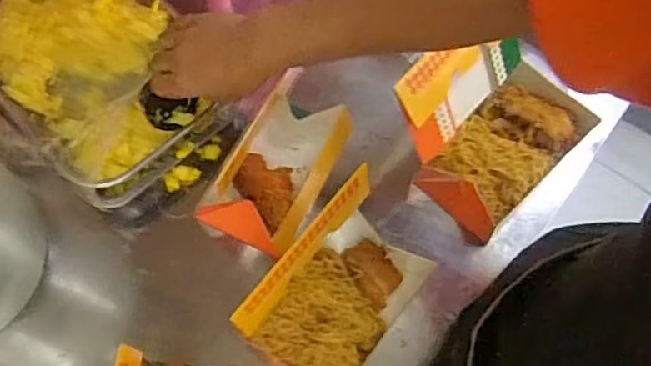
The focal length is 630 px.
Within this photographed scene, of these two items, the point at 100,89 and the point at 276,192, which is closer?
the point at 276,192

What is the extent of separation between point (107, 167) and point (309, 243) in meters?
0.27

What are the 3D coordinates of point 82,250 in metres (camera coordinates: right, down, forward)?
(-0.341, 0.095, 0.875)

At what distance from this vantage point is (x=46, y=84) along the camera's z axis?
2.284 feet

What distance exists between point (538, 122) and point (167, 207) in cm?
42.0

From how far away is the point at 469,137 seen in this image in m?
0.69

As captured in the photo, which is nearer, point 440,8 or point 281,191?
point 440,8

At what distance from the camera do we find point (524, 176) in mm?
666

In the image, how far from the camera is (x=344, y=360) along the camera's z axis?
0.60 m

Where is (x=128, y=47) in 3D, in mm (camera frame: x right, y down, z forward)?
(-225, -154, 728)

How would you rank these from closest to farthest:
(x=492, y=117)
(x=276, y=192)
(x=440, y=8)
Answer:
1. (x=440, y=8)
2. (x=276, y=192)
3. (x=492, y=117)

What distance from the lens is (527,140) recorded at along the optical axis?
0.69 metres

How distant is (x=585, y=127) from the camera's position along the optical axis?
2.283 feet

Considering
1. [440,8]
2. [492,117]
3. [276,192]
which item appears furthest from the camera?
[492,117]

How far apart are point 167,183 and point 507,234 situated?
387 millimetres

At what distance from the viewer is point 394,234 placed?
0.70 metres

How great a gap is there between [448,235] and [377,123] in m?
0.15

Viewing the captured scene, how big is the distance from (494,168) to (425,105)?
0.12 meters

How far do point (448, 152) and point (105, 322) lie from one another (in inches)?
21.83

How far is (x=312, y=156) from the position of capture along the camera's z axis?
72.6 cm

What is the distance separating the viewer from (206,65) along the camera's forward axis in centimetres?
58.8

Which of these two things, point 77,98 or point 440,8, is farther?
point 77,98

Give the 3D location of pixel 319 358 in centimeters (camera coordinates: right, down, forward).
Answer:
(-0.6, 16.9, 59.8)
